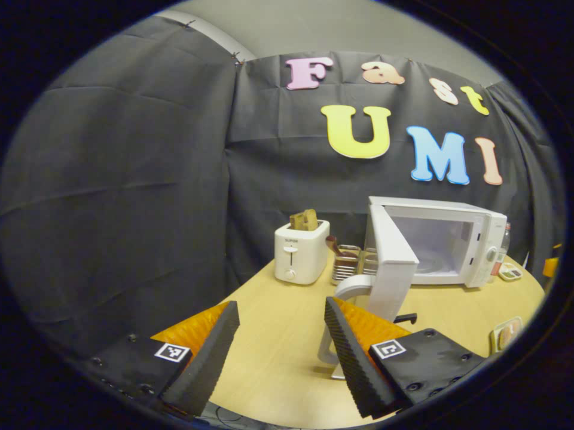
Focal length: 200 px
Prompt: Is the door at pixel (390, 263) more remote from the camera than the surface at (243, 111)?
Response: no

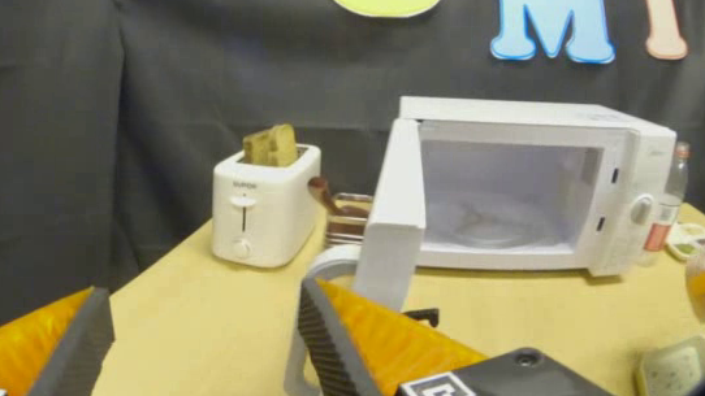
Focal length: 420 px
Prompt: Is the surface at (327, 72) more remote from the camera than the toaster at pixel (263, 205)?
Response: yes

